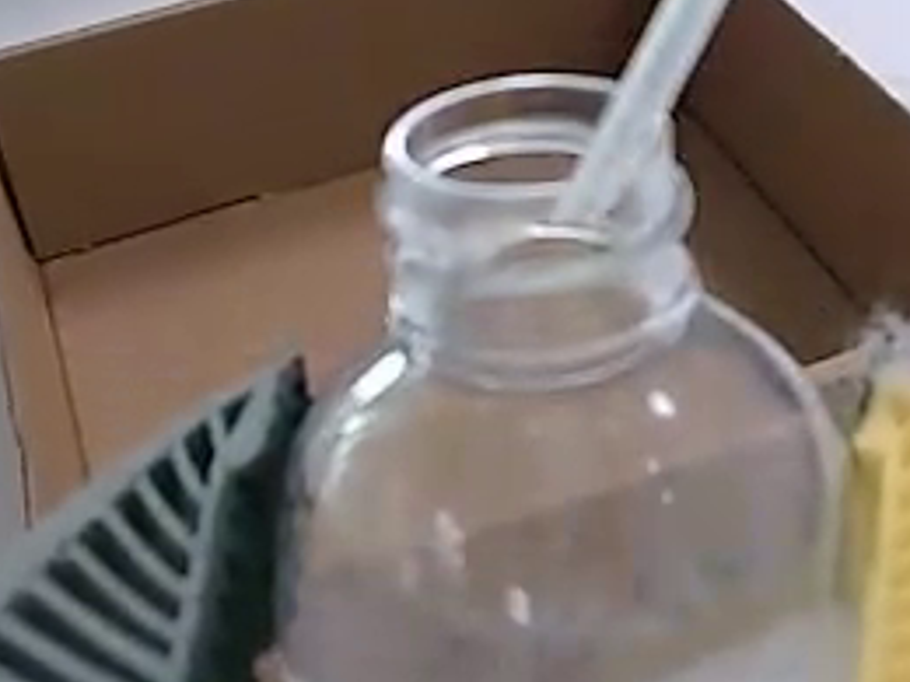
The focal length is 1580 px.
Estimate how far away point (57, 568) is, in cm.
10.0
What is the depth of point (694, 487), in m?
0.108
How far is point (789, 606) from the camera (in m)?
0.111
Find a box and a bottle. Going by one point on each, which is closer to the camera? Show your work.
Box: pixel (173, 162), depth ≈ 33.6 cm
Bottle: pixel (572, 652), depth ≈ 10.7 cm
Compare the depths: 10.7 < 33.6
Closer to the camera: bottle
